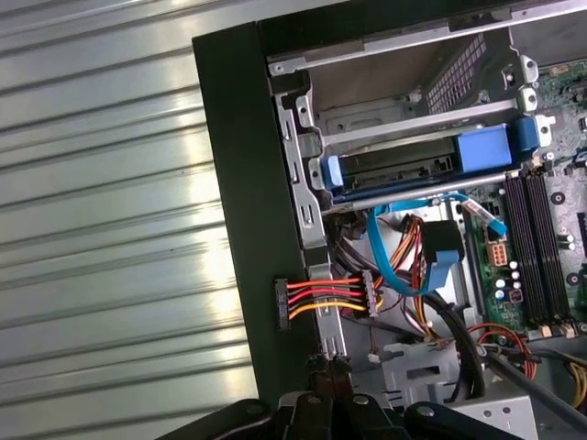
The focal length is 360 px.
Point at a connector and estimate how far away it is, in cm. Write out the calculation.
Position in the image: (496, 249)
Opposite edges: (495, 244), (499, 266)
Span in pixels = √((499 - 495)² + (266 - 244)²) = 22 px
Actual span ≈ 2.0 cm
Distance = focal length · actual span / span in pixels = 360 · 2.0 / 22 = 32.7 cm
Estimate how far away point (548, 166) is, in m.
0.307
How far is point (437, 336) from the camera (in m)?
0.301
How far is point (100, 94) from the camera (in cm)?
37.0
